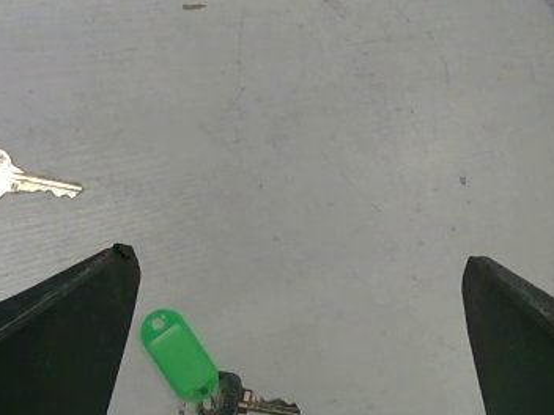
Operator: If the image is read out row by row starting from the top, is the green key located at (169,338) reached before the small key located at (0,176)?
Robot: no
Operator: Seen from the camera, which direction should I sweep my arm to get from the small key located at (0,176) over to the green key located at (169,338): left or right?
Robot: right
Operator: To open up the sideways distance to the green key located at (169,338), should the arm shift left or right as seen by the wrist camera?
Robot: right
